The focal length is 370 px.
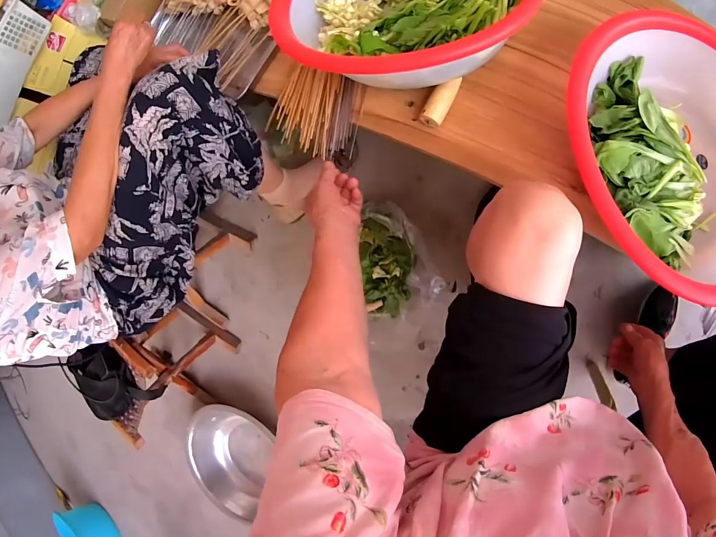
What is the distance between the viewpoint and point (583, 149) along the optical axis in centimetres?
31.4

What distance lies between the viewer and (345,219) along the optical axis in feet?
1.430

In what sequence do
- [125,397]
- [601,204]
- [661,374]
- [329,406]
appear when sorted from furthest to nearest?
[125,397] → [661,374] → [601,204] → [329,406]

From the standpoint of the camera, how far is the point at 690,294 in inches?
11.44

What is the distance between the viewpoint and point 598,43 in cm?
29.9

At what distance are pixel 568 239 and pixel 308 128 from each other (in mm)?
410

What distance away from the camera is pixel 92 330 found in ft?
1.766

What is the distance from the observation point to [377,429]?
0.281 meters

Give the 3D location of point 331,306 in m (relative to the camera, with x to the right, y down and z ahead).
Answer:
(-0.026, 0.038, 0.367)

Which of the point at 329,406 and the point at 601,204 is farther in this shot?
the point at 601,204

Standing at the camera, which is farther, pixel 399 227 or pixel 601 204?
pixel 399 227

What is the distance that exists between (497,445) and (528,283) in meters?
0.149

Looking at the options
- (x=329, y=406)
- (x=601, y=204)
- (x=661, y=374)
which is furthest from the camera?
(x=661, y=374)

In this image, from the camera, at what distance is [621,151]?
32.3cm

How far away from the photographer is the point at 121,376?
66.9 cm

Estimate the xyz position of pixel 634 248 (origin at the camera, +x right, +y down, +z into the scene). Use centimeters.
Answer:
(27.3, -2.0, 29.5)

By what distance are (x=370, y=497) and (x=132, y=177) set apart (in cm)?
50.1

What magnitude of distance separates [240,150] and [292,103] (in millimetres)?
113

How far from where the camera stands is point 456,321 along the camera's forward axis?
36.0cm

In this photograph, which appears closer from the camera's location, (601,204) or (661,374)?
(601,204)

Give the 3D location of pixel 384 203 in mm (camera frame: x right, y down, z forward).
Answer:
(55, -136, 774)

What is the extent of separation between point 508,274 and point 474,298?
50 millimetres

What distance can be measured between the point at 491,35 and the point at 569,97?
108 mm
